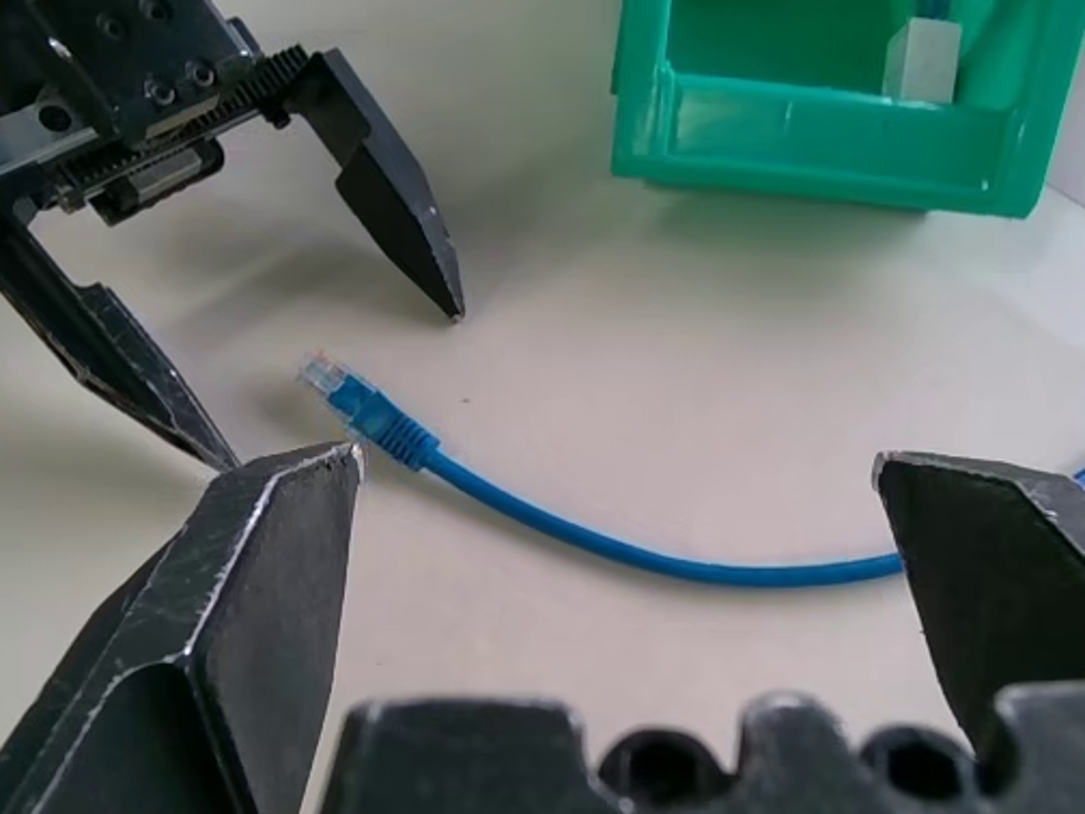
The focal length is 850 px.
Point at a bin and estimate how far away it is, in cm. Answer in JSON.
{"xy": [829, 134], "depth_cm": 22.1}
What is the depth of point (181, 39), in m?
0.196
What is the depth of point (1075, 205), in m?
0.270
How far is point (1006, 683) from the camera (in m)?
0.076
